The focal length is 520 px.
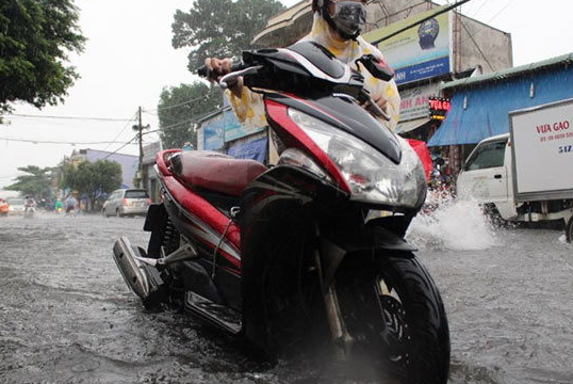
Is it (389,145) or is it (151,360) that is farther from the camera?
(151,360)

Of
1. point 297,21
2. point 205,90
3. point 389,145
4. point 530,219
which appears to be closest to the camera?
point 389,145

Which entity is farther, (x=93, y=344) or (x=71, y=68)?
(x=71, y=68)

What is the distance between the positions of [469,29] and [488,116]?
17.5ft

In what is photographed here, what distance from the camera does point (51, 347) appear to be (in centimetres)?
259

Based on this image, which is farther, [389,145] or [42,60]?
[42,60]

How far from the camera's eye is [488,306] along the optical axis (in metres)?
3.32

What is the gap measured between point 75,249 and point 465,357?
617 centimetres

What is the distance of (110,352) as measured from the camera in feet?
8.22

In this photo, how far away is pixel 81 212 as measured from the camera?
43.9m

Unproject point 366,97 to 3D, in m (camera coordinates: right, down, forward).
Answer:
(0.33, -0.39, 2.13)

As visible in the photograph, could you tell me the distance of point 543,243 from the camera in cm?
729

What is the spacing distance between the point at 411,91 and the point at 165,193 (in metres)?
15.6

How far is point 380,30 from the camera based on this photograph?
61.0ft

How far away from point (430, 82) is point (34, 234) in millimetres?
12523

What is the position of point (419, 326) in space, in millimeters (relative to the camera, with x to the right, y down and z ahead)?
(427, 434, 1665)

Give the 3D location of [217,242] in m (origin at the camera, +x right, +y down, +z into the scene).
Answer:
(-0.31, 0.23, 2.37)

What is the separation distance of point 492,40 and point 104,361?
20576 millimetres

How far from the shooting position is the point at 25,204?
3320 cm

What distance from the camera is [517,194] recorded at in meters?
9.47

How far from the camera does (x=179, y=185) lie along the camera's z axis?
2.89m

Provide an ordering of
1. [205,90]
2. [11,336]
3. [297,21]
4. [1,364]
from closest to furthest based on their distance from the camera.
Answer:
[1,364], [11,336], [297,21], [205,90]

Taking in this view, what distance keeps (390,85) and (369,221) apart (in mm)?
1003
